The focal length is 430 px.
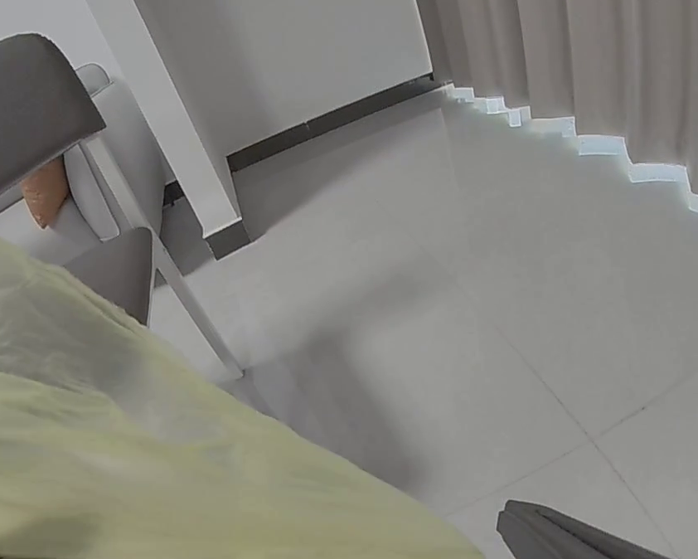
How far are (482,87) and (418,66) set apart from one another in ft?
1.427

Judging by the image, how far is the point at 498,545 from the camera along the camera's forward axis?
0.532 meters

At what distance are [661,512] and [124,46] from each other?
1.495 m

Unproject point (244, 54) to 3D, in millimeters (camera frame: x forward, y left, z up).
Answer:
(1704, 432, 976)

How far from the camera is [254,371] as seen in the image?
0.944 meters

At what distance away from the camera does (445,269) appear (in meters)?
1.036

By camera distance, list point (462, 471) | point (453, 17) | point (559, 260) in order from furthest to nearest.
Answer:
point (453, 17) > point (559, 260) > point (462, 471)

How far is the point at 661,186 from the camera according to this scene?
104.3cm

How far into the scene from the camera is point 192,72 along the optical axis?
167.1 cm

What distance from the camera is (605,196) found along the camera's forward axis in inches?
42.38

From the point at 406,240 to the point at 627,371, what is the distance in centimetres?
64.8

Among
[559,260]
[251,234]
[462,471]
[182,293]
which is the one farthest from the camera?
[251,234]

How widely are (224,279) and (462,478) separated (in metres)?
0.907

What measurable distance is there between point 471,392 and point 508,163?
866mm

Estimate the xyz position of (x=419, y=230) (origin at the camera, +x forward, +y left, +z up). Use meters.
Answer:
(1.188, -0.196, 0.136)

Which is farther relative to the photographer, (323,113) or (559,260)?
(323,113)

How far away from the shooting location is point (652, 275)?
0.829m

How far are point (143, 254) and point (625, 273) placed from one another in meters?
0.937

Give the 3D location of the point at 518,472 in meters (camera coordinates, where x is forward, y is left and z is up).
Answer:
(0.617, -0.269, -0.294)

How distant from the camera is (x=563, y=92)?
1.316m

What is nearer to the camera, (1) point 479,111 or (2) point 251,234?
(2) point 251,234

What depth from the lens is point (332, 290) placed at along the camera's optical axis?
3.570ft

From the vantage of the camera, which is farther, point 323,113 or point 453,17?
point 323,113
